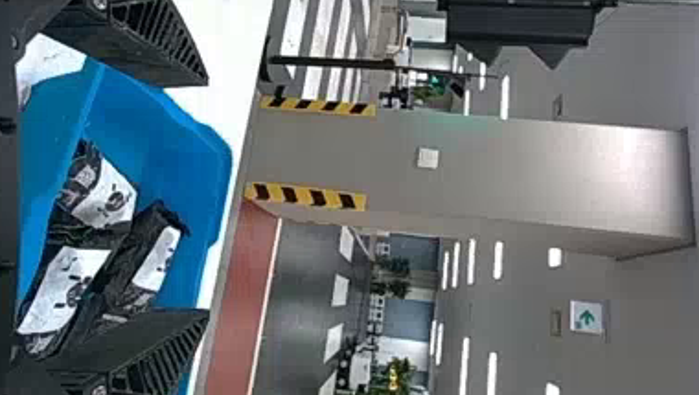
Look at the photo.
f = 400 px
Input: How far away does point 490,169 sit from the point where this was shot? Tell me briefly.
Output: In camera coordinates, point 490,169 has a depth of 245.2 cm.
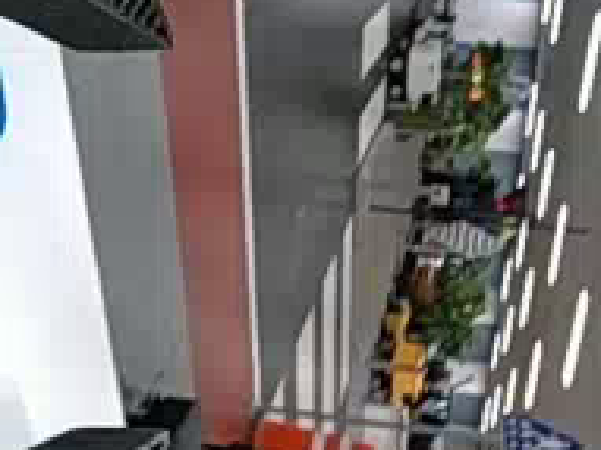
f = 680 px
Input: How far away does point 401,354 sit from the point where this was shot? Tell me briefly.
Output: In camera coordinates, point 401,354 has a depth of 1002.2 cm.
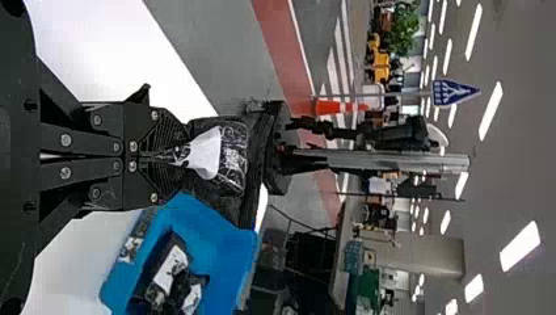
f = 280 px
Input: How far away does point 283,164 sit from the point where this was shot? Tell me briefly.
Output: In camera coordinates, point 283,164 has a depth of 208.7 cm.
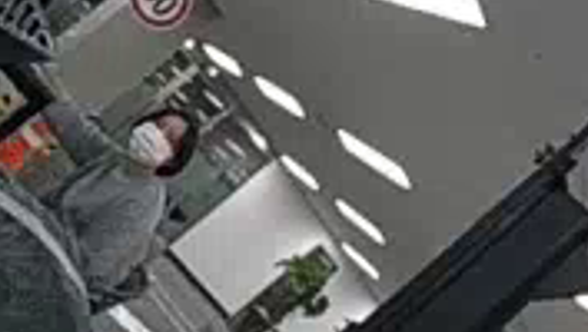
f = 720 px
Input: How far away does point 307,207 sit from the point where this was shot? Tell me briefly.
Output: In camera coordinates, point 307,207 has a depth of 746.6 cm.
